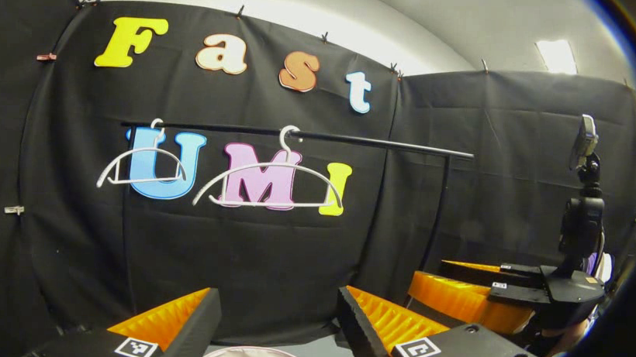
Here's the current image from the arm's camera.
Q: Relative to the camera, is the surface at (462, 199) farther off than the black rail near (342, 139)? Reply YES or NO.
A: YES
Q: camera to the surface at (157, 274) distance pls
Measure in mm. Digits only.
A: 862
Q: Say the depth of the surface at (143, 139). Measure in mm. Digits only.
A: 778
